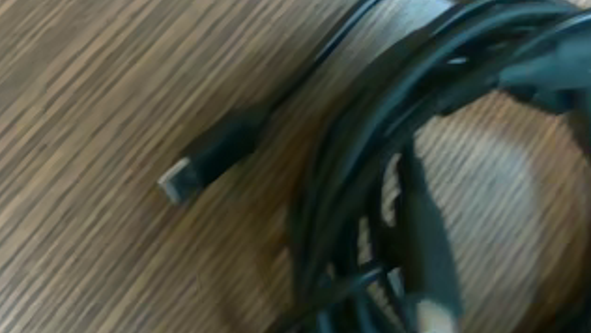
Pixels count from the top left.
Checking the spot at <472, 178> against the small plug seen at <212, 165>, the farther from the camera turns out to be the spot at <472, 178>.
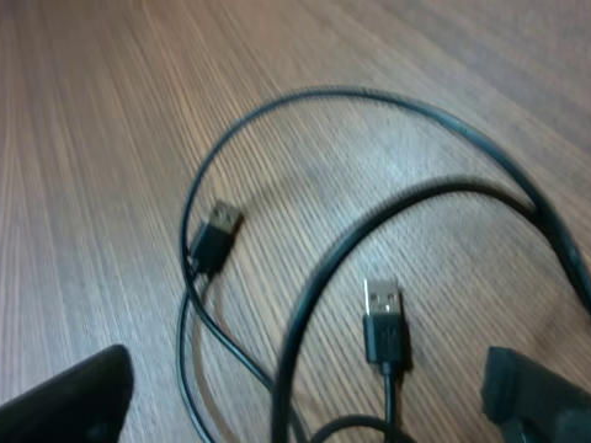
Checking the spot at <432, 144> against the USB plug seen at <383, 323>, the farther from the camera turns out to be the spot at <432, 144>.
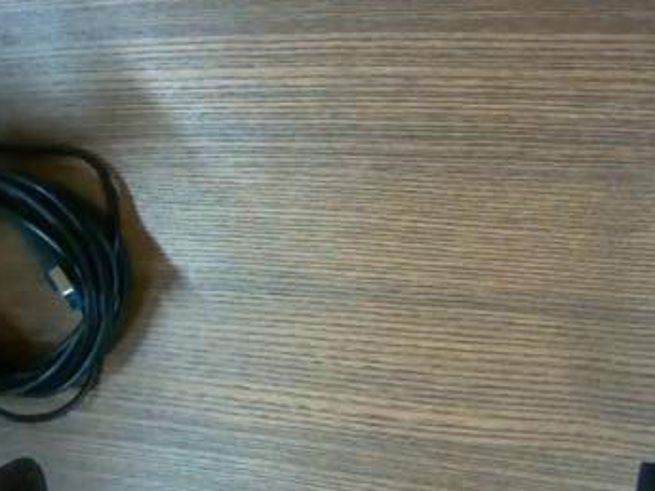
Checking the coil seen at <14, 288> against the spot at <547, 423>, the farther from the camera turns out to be the coil seen at <14, 288>.
